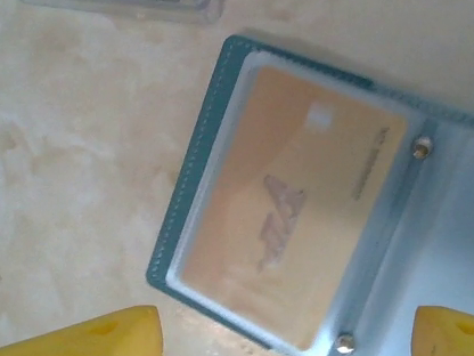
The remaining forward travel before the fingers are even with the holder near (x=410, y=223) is 5 cm.
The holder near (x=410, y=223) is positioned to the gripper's right.
